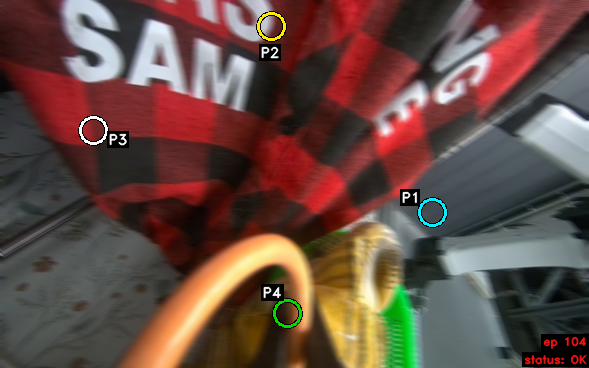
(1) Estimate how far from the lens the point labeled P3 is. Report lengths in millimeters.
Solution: 124
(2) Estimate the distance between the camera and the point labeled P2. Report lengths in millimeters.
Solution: 126
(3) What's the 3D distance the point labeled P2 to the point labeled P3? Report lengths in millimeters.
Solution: 122
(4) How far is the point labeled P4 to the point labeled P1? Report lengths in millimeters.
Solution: 840
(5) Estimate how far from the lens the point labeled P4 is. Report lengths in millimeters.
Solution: 80
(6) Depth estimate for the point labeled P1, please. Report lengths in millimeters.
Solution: 749
